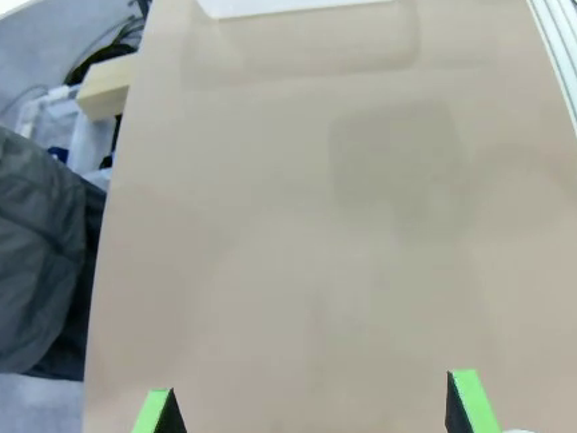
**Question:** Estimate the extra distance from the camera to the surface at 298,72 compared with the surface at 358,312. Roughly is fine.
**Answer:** Roughly 144 mm.

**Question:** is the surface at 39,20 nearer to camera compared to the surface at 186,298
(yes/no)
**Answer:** No.

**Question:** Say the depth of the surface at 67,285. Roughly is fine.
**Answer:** Roughly 691 mm.

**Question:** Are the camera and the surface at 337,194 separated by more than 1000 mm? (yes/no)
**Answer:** No.

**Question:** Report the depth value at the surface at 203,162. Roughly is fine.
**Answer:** Roughly 599 mm.

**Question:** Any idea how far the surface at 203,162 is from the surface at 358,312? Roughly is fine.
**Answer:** Roughly 268 mm.

